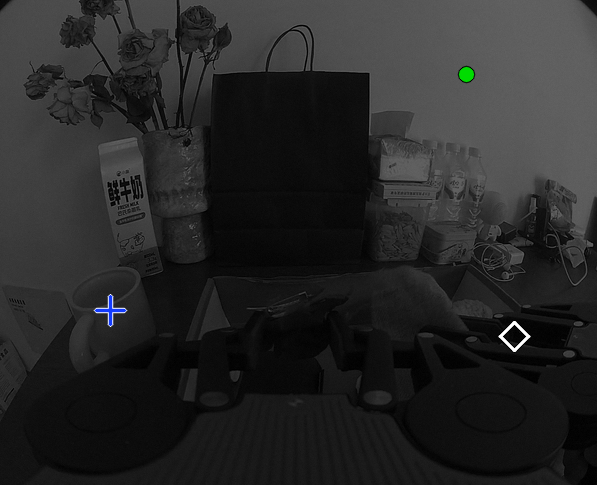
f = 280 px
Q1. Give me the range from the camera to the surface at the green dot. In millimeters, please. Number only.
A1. 452

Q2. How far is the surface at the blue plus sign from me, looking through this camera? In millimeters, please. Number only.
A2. 227

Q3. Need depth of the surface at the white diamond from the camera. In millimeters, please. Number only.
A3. 133

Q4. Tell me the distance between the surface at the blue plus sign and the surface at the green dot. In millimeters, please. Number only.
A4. 762

